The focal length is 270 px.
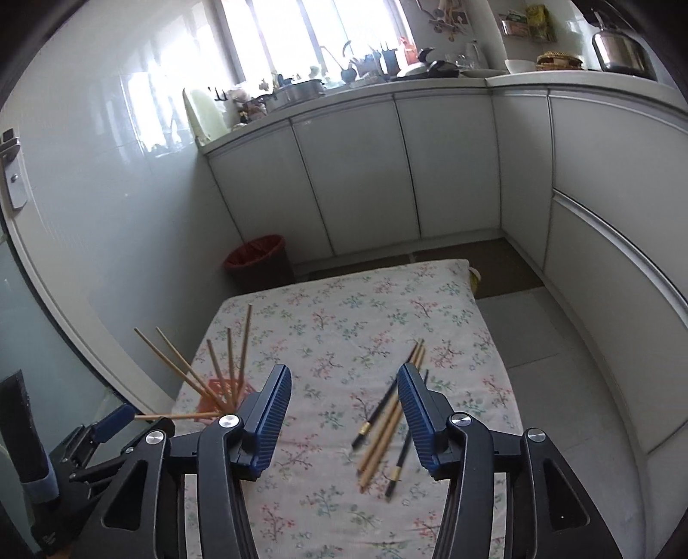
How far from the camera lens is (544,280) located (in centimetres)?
81.5

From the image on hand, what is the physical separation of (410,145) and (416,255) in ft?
1.66

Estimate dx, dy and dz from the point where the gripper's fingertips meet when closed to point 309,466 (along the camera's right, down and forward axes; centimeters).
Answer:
(-5.0, 18.8, 18.2)

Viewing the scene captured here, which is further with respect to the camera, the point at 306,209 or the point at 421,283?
the point at 306,209

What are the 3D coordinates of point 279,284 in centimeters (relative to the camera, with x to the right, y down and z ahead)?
(-25.6, -6.9, 99.8)

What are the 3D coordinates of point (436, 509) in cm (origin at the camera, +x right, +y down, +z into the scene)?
(10.5, 23.9, 22.4)

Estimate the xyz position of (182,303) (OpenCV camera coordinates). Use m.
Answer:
(-0.520, 0.004, 0.729)

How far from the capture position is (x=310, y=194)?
1016 mm

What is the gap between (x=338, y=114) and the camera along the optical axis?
0.80 meters

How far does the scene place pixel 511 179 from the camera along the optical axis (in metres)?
0.82

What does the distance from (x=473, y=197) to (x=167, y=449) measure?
120.9cm

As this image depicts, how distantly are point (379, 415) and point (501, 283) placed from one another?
2.712 feet

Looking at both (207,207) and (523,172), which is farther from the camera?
(207,207)

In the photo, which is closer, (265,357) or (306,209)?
(265,357)

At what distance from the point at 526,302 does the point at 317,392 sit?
81.6cm

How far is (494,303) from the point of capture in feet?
2.77

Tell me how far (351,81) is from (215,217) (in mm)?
1054

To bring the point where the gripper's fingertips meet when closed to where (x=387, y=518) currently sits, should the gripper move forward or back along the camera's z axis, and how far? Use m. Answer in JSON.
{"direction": "forward", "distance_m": 0.102}

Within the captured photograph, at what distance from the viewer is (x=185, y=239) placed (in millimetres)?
776

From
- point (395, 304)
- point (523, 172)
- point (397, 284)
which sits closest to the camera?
point (395, 304)

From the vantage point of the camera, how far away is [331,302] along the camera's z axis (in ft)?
1.85

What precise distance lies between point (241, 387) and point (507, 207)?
1.16m

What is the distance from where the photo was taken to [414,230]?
1.11m

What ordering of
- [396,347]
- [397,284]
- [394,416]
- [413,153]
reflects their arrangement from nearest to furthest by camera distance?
[394,416] < [396,347] < [397,284] < [413,153]

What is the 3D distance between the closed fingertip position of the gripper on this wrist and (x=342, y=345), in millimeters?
340

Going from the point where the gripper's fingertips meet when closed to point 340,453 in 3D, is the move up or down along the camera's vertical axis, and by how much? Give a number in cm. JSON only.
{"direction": "down", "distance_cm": 16.8}

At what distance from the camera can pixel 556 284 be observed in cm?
69.1
